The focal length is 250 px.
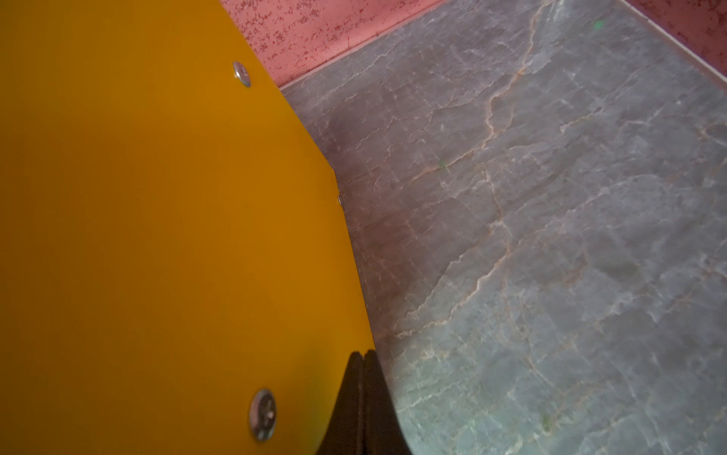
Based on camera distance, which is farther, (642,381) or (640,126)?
(640,126)

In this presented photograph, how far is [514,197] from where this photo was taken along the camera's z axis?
198 millimetres

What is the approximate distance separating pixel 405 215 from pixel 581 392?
0.152 meters

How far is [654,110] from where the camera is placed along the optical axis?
188 millimetres

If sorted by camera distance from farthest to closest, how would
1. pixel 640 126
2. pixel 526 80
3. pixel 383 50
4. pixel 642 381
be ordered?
1. pixel 383 50
2. pixel 526 80
3. pixel 640 126
4. pixel 642 381

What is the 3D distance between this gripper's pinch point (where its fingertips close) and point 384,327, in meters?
0.105

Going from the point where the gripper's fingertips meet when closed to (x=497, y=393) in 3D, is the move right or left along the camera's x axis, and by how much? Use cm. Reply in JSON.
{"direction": "right", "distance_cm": 9.0}

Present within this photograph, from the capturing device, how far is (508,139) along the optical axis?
0.215 meters

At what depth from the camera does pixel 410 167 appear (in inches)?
9.20

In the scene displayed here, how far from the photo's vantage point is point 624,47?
210 millimetres

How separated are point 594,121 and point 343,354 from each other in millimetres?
245

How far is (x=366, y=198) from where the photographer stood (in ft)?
0.775

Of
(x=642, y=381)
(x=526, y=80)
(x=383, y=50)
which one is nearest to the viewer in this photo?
(x=642, y=381)

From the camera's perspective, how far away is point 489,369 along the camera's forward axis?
16.8 centimetres

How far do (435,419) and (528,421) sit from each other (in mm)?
55

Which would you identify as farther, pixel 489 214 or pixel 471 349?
pixel 489 214

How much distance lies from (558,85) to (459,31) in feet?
0.378

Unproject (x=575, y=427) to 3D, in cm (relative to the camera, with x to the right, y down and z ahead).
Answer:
(12.6, 11.2, 14.8)

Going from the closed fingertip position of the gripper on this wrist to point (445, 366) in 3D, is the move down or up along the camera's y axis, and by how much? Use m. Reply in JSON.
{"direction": "down", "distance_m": 0.043}

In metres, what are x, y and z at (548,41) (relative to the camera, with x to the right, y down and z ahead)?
(0.175, -0.154, 0.233)

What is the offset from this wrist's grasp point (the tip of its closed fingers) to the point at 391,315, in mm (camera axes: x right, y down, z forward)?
(26, 17, 101)

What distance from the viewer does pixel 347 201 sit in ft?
0.792

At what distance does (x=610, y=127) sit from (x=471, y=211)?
0.387 ft

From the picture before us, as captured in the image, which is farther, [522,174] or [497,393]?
[522,174]

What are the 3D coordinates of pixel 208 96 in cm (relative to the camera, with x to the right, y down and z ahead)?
(-5.3, -4.1, 8.9)

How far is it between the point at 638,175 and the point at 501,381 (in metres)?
0.165

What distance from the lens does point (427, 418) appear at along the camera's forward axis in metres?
0.170
